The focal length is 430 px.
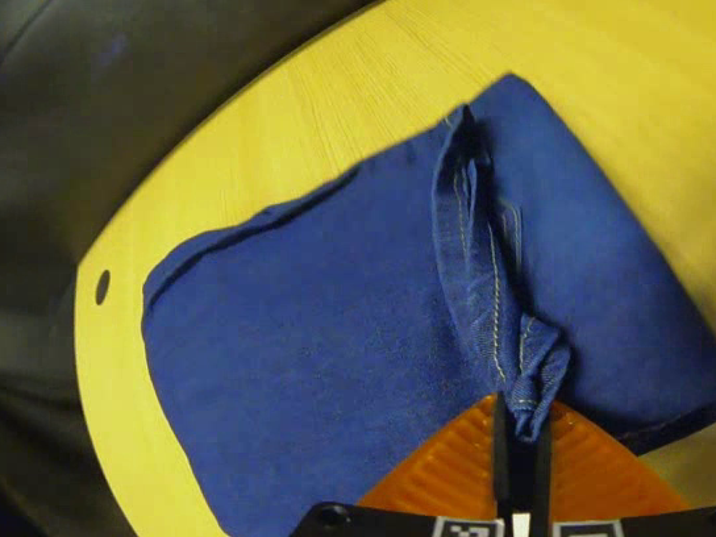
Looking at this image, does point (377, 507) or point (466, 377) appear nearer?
point (377, 507)

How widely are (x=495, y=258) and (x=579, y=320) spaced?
0.142 ft

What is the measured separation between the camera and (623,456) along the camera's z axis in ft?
0.284

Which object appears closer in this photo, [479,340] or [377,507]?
[377,507]

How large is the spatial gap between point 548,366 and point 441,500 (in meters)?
0.072

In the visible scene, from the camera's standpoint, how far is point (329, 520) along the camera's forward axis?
0.252 ft

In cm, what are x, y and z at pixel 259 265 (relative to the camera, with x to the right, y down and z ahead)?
(-5.9, -0.1, 24.8)

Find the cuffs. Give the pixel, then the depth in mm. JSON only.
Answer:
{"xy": [523, 370], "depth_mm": 135}

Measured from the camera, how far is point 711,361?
107mm

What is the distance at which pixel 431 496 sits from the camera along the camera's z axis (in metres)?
0.087

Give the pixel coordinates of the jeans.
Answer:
(374,309)

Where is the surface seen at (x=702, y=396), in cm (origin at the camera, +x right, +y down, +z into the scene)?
(11.4, 5.6, 10.5)

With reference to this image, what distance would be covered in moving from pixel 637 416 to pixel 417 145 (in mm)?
189

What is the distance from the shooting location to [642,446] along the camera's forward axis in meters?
0.113

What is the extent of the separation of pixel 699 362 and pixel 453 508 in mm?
106

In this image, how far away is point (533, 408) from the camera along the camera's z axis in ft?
0.395

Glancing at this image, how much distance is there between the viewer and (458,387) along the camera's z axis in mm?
158

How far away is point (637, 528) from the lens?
2.07 inches

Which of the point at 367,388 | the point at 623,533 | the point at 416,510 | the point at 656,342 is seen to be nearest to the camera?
the point at 623,533
